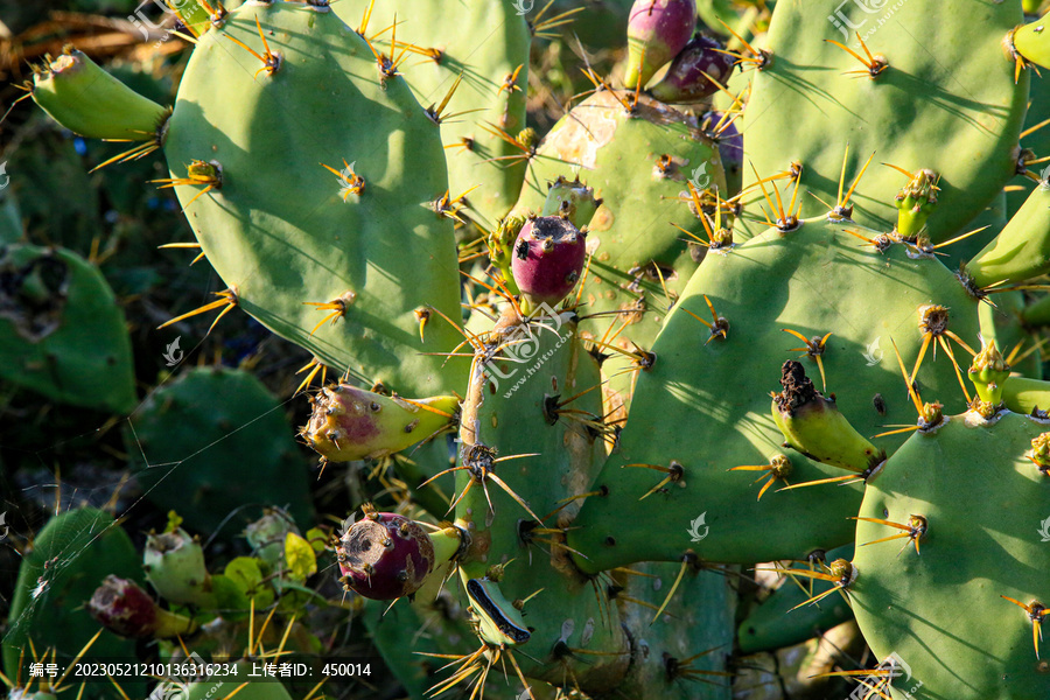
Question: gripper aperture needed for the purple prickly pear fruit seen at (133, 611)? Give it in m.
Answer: Just about 0.030 meters.

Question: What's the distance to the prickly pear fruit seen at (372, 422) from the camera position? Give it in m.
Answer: 0.523 meters, roughly.

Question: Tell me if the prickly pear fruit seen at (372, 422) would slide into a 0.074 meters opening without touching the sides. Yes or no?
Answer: yes

